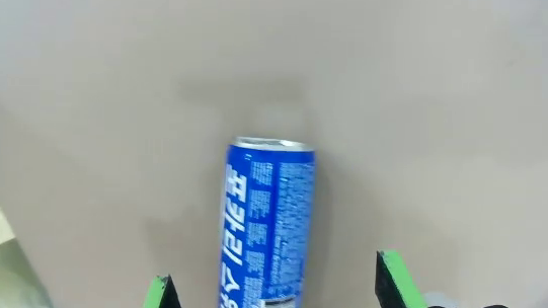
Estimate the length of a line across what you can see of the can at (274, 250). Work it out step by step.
Actual span ≈ 4.8 cm
Opposite edges: (221, 246), (305, 253)
Apparent span = √((305 − 221)² + (253 − 246)²) = 84 px
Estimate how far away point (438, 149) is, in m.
0.228
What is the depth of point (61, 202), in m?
0.254
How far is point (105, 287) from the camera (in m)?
0.262
